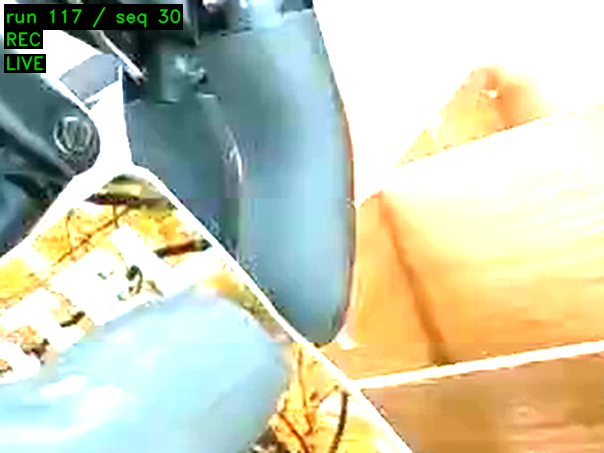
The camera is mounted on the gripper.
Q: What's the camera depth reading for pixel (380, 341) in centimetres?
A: 21.6 cm
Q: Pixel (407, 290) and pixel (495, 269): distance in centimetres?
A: 2.3 cm
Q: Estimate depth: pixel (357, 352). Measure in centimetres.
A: 21.2 cm
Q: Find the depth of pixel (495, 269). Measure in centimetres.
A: 20.9 cm
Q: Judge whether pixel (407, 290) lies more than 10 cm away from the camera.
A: yes
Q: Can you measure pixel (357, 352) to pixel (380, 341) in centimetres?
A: 0.7 cm
